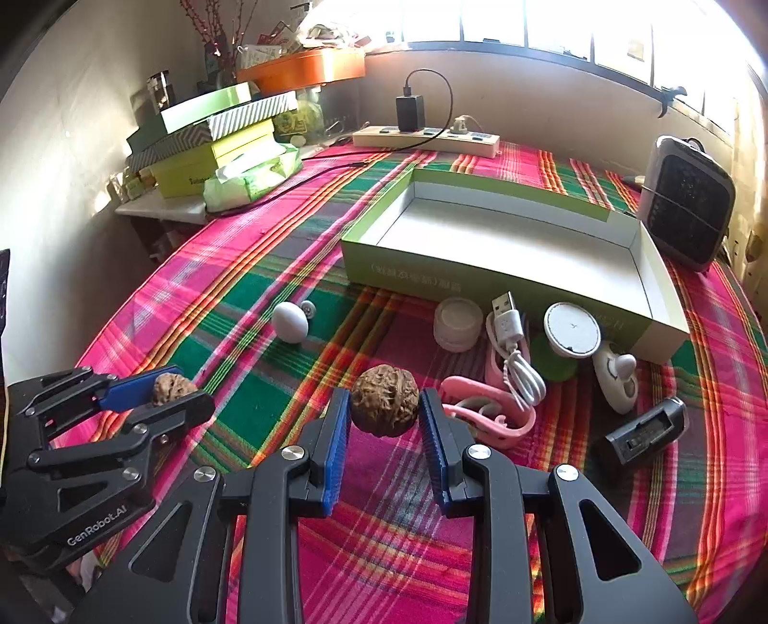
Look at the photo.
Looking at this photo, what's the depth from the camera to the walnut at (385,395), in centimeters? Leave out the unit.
10.6
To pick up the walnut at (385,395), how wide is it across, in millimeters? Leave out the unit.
25
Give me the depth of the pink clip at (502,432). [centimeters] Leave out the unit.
11.3
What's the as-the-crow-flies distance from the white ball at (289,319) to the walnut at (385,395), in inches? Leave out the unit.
3.4
